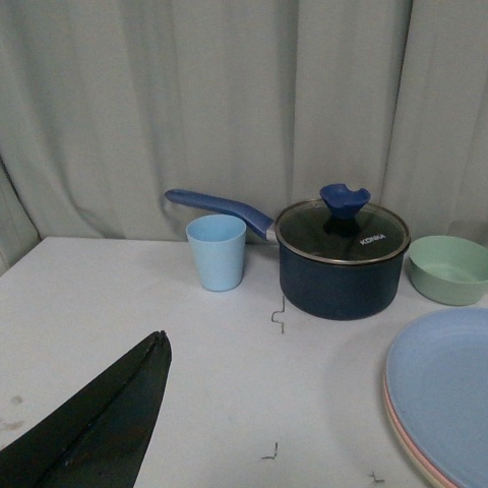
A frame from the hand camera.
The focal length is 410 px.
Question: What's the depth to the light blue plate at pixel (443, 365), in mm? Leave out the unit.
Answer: 424

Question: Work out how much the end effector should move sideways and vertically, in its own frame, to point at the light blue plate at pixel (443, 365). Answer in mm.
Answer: 152 right, 247 down

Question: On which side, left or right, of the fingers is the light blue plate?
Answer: right

